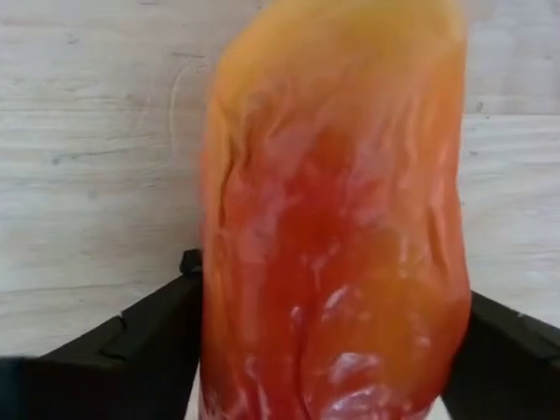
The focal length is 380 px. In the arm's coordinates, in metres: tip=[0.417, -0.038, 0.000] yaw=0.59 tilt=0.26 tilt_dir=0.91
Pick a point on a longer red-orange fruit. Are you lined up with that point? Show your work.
Longer red-orange fruit: pixel (338, 284)
Going straight down, the gripper lands at: (305, 279)
Offset right in the picture ≈ -0.009 m (measured parallel to the ground, though from here the point appears right of the landing spot)
Offset up in the picture ≈ 0.019 m
Picture right, in the arm's axes = (cos(yaw), sin(yaw)) = (cos(0.59), sin(0.59)) = (0.831, 0.556)
Picture up, in the arm's axes = (-sin(yaw), cos(yaw)) = (-0.556, 0.831)
Move = offset right × picture right + offset up × picture up = -0.009 × (0.831, 0.556) + 0.019 × (-0.556, 0.831) = (-0.018, 0.011) m
Goal = tip + move = (0.417, -0.038) + (-0.018, 0.011) = (0.399, -0.027) m
Distance to move = √((-0.018)² + 0.011²) = 0.021 m
Lined up (within 0.02 m)? 0.021 ≥ 0.02, so no
